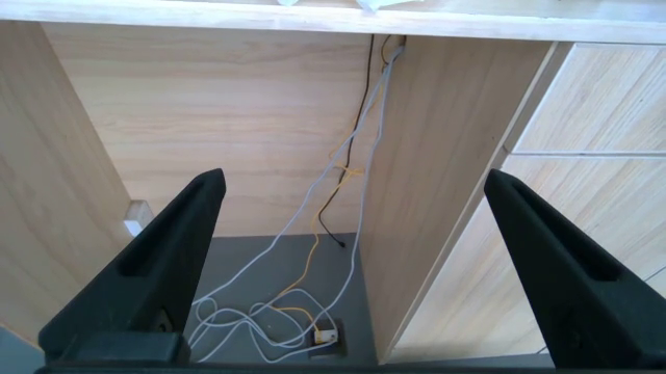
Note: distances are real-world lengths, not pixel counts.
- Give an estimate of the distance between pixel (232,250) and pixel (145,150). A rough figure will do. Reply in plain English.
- It's about 425 mm.
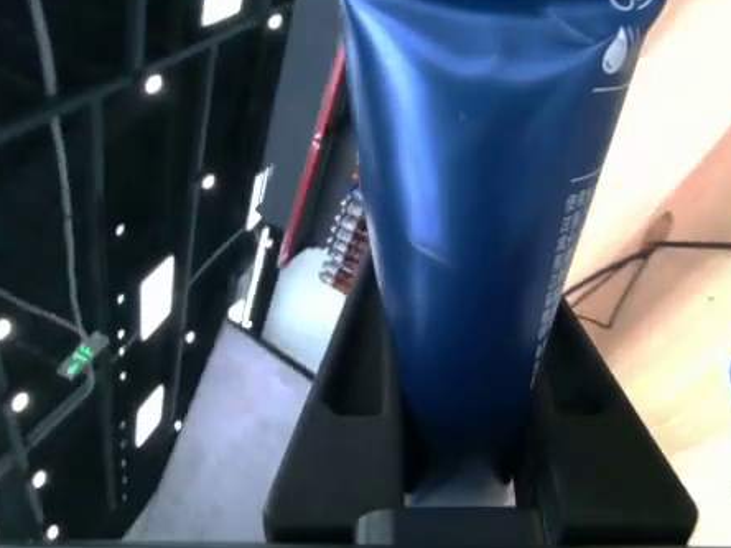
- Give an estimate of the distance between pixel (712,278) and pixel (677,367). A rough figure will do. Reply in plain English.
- It's about 69 mm.
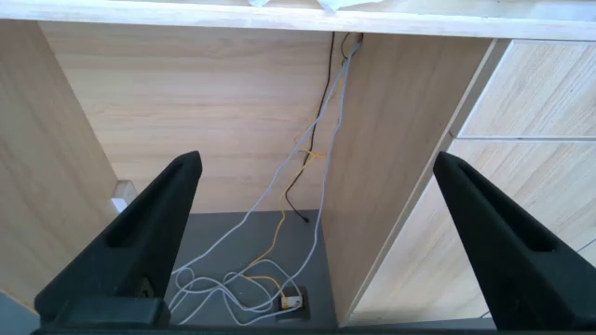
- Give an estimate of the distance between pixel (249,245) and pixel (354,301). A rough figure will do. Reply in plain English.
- It's about 463 mm.
